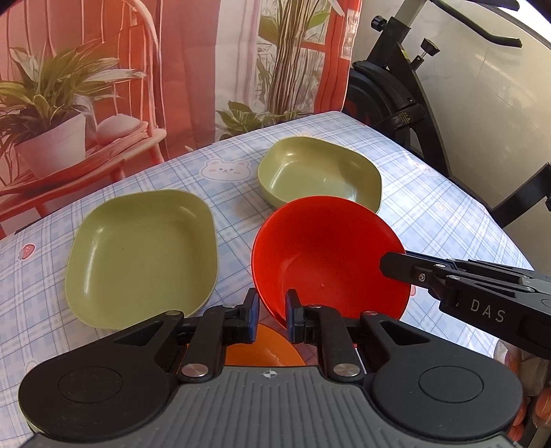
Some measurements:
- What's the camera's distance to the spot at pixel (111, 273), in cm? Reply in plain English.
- The spot at pixel (111, 273) is at a depth of 21.0cm.
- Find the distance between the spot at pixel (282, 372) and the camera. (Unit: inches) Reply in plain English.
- The estimated depth of the spot at pixel (282, 372) from the camera is 2.3in.
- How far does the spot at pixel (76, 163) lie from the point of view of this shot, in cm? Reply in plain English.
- The distance from the camera to the spot at pixel (76, 163) is 35.0cm.
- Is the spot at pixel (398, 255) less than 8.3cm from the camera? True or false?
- False
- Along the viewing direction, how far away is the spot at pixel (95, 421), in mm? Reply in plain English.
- The spot at pixel (95, 421) lies at roughly 34mm from the camera.
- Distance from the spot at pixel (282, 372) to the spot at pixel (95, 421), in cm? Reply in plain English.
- The 3D distance between the spot at pixel (95, 421) and the spot at pixel (282, 372) comes to 4.8cm.
